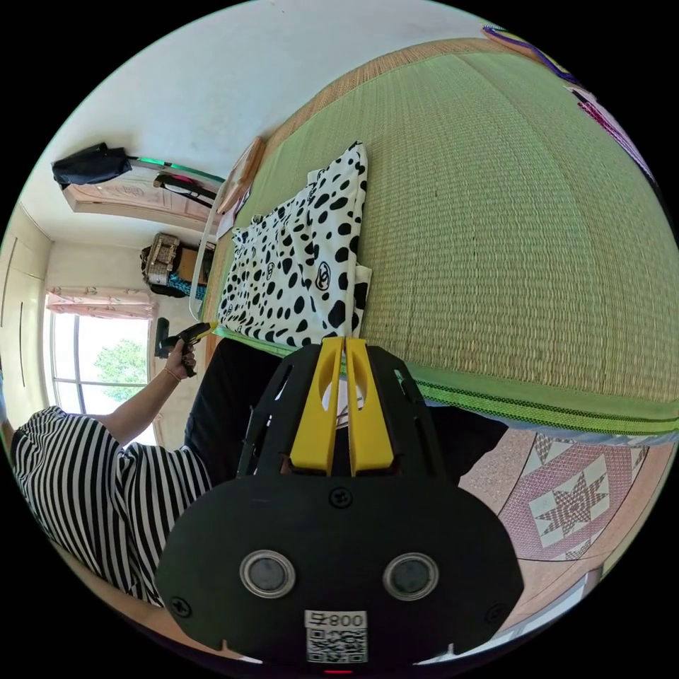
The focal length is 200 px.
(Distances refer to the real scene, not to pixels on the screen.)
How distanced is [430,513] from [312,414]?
5.3cm

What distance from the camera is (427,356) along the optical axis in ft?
0.56

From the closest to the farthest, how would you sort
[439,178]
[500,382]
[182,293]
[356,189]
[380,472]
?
[380,472] < [500,382] < [439,178] < [356,189] < [182,293]

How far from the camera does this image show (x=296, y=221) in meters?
0.33

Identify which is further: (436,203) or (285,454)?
(436,203)

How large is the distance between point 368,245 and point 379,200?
0.237 feet

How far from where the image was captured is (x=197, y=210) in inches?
53.68

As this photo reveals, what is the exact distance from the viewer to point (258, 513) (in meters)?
0.04

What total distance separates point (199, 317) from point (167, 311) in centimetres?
226.1

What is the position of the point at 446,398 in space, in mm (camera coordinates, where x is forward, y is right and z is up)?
(149, 87, -44)

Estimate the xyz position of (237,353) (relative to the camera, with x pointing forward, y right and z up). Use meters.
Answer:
(0.544, -0.314, -0.024)

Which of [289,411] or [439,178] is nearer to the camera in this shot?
[289,411]

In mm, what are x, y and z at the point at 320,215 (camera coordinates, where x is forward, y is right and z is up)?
(270, -34, 203)

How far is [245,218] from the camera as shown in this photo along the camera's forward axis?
65.2 cm

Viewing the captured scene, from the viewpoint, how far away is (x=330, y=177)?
27.5 cm

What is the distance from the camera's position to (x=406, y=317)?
192 millimetres

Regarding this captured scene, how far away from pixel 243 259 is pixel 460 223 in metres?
0.56

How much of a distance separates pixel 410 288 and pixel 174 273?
9.156ft

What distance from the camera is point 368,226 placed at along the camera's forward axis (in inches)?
9.15

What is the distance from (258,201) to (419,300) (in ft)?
2.41

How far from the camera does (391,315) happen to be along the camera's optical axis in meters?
0.20

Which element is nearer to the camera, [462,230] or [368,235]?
[462,230]

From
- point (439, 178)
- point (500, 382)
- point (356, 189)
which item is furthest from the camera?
point (356, 189)
